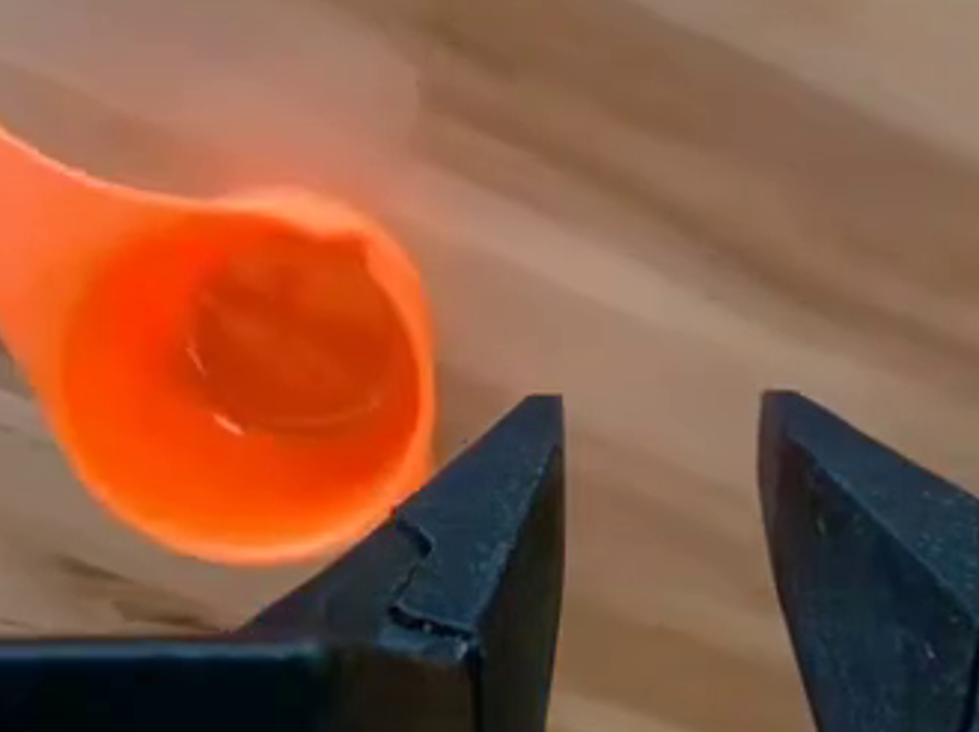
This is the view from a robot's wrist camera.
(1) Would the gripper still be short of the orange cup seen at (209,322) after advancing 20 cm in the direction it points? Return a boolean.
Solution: false
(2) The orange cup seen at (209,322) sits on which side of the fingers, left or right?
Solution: left
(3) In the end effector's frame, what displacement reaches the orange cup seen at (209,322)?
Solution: left 11.3 cm, down 5.2 cm, forward 14.7 cm
